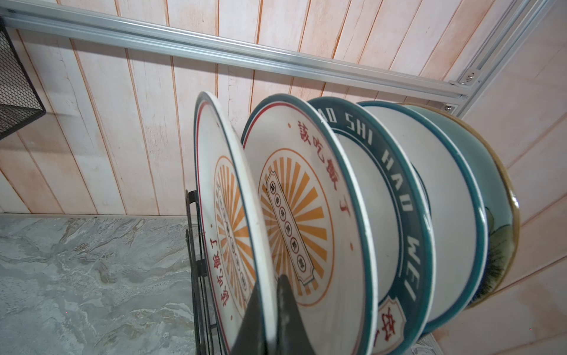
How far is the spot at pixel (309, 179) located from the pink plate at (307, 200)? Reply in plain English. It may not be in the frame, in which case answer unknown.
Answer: unknown
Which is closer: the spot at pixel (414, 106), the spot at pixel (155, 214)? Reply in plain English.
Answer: That's the spot at pixel (414, 106).
